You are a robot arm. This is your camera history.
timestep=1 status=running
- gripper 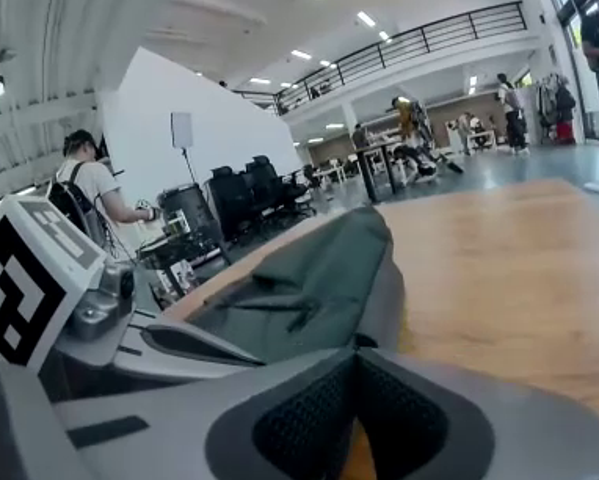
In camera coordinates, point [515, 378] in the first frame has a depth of 0.4 ft.
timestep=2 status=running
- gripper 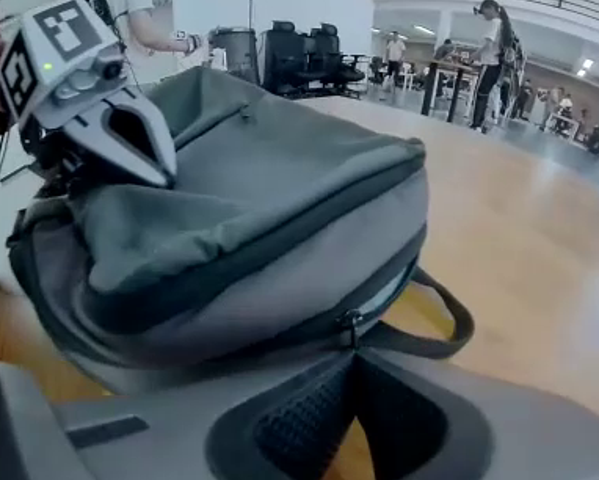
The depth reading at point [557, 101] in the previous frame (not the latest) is 7.6 ft.
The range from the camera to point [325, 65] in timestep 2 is 9.3 ft.
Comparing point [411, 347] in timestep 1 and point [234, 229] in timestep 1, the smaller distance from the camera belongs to point [411, 347] in timestep 1.
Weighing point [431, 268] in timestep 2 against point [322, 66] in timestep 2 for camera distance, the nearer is point [431, 268] in timestep 2.
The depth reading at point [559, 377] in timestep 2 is 0.3 ft.
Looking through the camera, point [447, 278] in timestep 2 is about 0.6 ft away.
